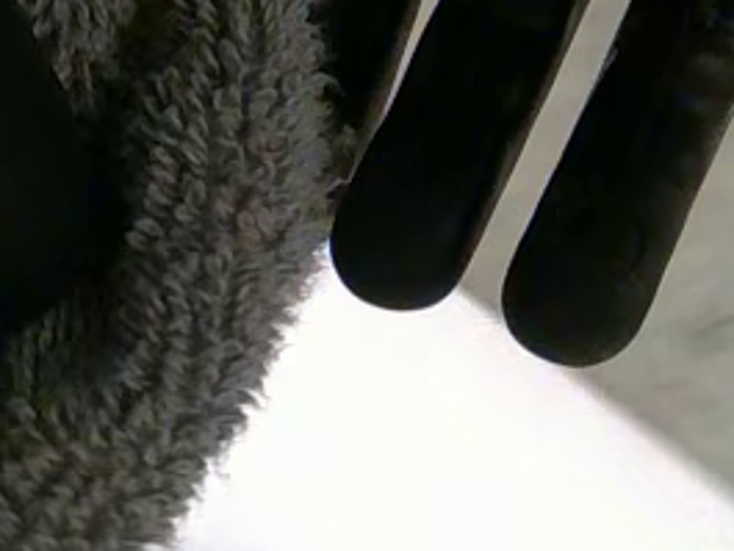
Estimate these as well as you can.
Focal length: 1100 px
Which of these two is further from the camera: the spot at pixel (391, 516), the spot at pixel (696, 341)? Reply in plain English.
The spot at pixel (696, 341) is deeper.

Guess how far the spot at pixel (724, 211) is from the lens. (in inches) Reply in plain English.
24.7 inches.

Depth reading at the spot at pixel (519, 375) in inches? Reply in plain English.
Depth: 24.6 inches.

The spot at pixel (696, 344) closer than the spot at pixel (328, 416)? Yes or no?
No

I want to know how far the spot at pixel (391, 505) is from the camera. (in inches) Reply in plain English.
I'd estimate 16.9 inches.

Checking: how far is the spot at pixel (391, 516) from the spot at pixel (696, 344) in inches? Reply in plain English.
I'd say 11.4 inches.

